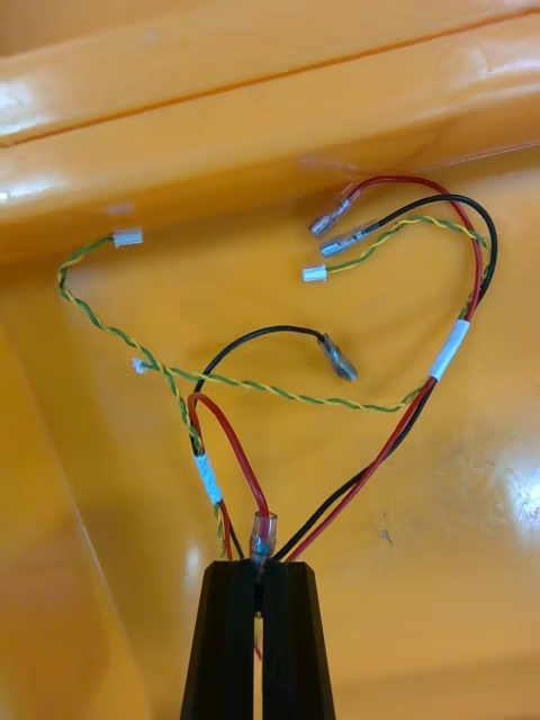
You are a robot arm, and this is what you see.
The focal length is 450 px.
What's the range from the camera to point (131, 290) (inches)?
~6.5 inches
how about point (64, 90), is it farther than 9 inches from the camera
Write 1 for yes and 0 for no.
0
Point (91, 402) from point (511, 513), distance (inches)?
~7.2 inches
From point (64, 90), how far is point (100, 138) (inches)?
~0.4 inches
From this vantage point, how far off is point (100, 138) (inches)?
~3.6 inches
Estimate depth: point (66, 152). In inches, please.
~3.7 inches
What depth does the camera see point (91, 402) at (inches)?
~7.0 inches
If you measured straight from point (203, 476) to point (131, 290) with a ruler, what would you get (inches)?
~3.1 inches
